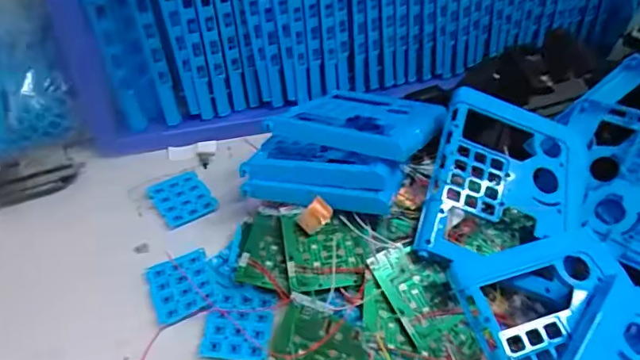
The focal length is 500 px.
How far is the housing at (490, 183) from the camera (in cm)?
42.0
